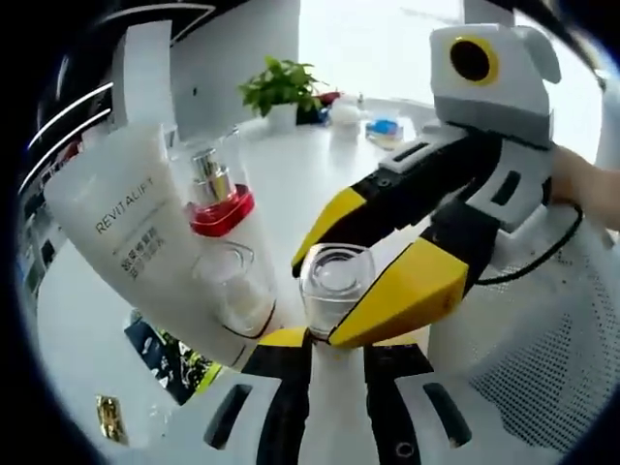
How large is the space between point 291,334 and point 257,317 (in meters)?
0.02

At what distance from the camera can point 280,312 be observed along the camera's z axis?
190 millimetres

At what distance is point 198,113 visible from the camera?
203.9 cm

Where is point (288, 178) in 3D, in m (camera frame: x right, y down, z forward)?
(-0.087, -0.126, 0.415)

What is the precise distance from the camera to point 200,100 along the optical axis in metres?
1.90

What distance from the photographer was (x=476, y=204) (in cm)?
6.0

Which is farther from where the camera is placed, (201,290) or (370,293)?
(201,290)

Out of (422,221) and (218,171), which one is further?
(422,221)

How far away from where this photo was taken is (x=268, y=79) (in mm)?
655

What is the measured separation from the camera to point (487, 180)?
65 mm

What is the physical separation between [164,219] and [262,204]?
0.927 ft

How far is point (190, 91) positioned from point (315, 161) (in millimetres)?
2923

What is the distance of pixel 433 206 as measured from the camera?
0.10 m

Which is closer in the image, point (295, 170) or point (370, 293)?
point (370, 293)

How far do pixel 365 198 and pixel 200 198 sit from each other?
0.08 metres

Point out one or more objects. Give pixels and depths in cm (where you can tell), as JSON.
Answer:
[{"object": "potted plant", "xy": [282, 87], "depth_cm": 65.1}, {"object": "red-collared pump bottle", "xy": [218, 209], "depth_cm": 9.5}, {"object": "small clear jar", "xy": [232, 282]}, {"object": "white tube", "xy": [126, 232]}, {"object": "clear cap", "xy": [334, 286]}]

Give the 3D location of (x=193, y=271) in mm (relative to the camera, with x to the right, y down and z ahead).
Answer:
(-65, 16, 81)

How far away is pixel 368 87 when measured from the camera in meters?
1.64
